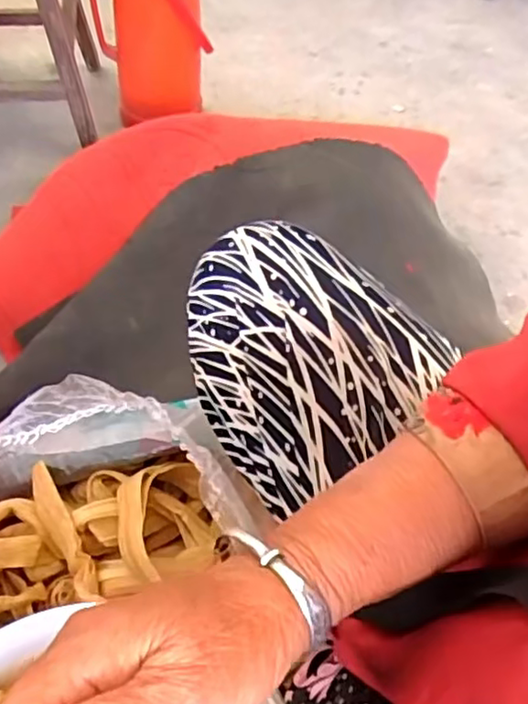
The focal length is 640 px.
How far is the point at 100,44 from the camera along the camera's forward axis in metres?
1.20

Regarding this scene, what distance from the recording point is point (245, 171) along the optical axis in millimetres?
779

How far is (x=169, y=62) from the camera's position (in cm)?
118.8

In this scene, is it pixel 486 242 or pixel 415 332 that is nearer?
pixel 415 332

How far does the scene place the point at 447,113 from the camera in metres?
1.34

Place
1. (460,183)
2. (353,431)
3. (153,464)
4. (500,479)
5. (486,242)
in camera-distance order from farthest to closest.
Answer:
(460,183) > (486,242) > (153,464) > (353,431) > (500,479)

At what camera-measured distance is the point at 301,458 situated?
0.40 metres

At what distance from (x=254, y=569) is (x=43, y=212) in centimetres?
68.8

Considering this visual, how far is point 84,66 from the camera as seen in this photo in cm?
130.7

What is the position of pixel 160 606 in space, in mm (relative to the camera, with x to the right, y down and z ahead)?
(-35, 85, 215)

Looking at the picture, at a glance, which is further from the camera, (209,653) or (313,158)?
(313,158)

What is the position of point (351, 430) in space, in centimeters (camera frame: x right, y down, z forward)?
(5.3, 4.8, 39.7)

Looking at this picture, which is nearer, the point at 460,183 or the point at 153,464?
the point at 153,464

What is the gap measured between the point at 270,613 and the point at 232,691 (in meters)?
0.03

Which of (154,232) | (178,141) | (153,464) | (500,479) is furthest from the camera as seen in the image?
(178,141)

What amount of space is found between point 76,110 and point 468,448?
100.2 cm

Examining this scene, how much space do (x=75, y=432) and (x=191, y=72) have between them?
0.93m

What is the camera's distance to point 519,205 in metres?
1.13

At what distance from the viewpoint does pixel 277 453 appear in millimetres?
412

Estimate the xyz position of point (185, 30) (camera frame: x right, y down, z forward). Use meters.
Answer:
(-0.141, -0.572, 1.118)

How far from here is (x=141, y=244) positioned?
2.467 feet

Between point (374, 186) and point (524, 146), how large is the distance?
617 millimetres

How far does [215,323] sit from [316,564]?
0.729ft
